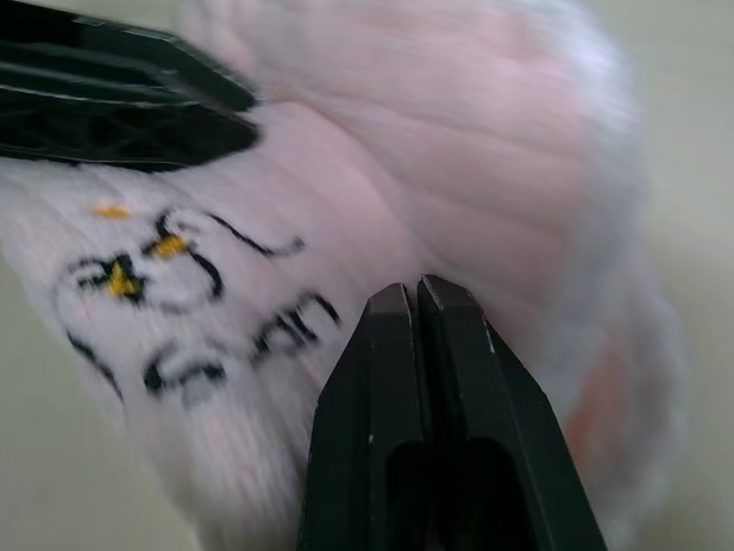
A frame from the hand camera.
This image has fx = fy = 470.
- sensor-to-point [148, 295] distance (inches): 3.2
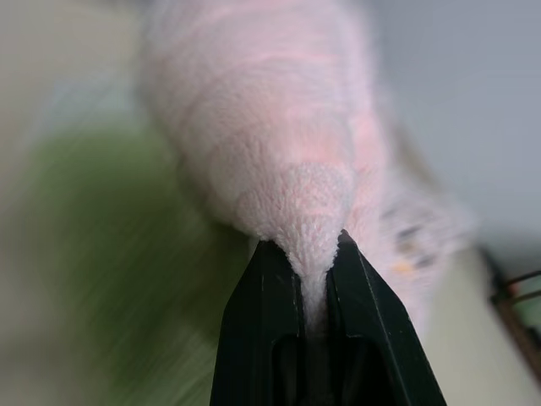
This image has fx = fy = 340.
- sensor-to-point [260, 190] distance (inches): 3.0
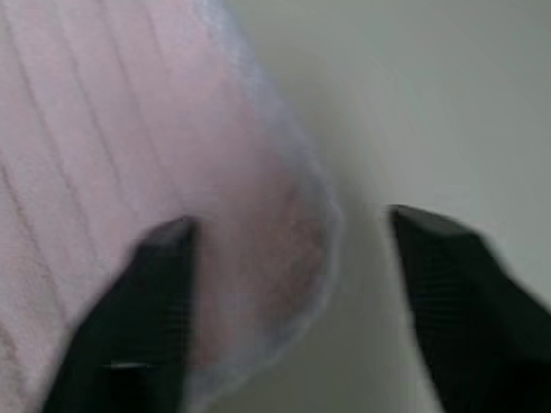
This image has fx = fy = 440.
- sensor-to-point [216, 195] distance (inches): 4.9
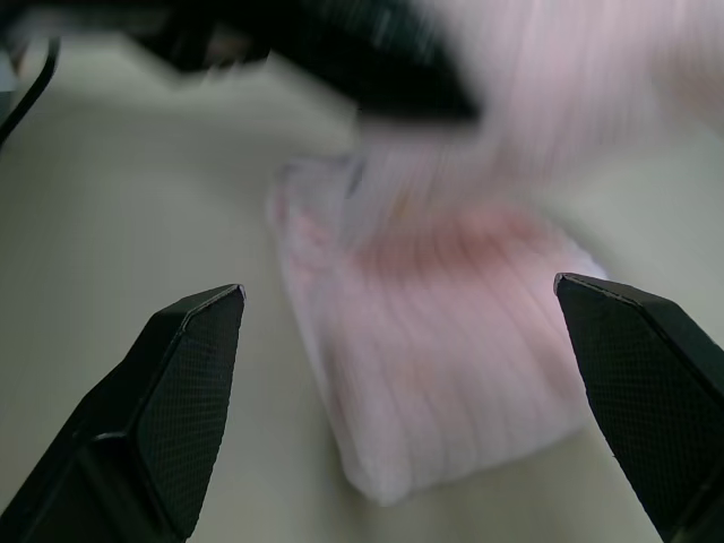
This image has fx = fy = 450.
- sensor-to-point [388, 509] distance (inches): 5.6
